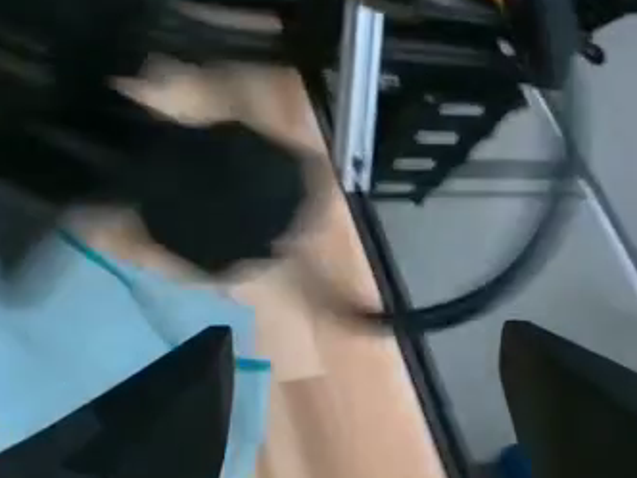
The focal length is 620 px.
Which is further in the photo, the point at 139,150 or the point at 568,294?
the point at 568,294

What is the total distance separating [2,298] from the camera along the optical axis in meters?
0.296

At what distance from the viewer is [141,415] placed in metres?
0.070

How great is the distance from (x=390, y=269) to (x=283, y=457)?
0.471ft

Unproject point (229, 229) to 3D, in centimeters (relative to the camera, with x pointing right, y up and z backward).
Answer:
(-2.2, 0.2, -15.3)

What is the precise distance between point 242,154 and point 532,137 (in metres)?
2.011

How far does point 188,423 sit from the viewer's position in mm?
78

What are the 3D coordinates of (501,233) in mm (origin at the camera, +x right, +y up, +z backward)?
(505, 16, -1724)

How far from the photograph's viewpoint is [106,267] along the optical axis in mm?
326

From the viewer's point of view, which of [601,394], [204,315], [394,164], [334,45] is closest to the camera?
[601,394]

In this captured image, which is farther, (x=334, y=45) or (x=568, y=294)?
(x=568, y=294)

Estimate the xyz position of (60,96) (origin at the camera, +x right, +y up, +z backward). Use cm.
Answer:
(-7.0, 3.8, -16.6)

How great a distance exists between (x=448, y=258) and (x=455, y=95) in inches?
42.85

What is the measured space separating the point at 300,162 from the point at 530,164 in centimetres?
189.7

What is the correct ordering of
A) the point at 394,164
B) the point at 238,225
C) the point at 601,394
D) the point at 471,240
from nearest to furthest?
the point at 601,394 < the point at 238,225 < the point at 394,164 < the point at 471,240

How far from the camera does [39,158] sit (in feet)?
0.571

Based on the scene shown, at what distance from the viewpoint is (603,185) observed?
2042 millimetres

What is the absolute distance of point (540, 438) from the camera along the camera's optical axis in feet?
0.299

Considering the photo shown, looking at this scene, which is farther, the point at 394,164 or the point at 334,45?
the point at 394,164

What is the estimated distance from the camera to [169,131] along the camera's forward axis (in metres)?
0.162

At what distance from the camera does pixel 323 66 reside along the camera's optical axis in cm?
46.1

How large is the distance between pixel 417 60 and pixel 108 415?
470 millimetres

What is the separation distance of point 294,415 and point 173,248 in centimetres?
19.3
